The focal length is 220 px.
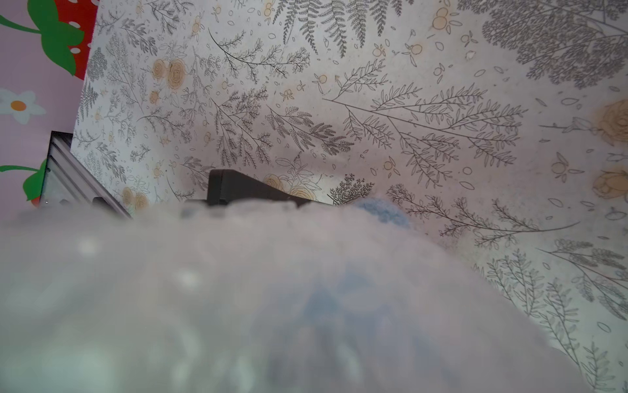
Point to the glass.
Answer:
(382, 213)

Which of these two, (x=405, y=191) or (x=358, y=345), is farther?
(x=405, y=191)

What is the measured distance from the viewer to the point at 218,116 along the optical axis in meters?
0.29

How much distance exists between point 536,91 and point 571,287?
0.14 m

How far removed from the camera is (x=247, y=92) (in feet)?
0.88

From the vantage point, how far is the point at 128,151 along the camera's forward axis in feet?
1.22

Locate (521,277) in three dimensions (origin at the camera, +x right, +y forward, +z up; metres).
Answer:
(0.165, 0.172, -0.062)

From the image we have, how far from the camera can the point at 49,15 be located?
0.40 m

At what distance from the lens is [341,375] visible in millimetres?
71

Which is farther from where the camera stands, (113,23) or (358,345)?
(113,23)

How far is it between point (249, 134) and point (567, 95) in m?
0.28

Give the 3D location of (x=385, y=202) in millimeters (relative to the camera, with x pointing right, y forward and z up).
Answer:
(72, 210, -9)

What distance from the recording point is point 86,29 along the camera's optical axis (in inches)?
17.45

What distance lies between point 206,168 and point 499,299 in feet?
1.11

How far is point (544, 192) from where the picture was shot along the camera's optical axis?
0.16m

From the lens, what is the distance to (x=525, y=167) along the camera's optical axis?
0.551ft

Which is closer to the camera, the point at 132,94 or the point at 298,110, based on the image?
the point at 298,110

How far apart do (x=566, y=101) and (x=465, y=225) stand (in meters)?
0.11
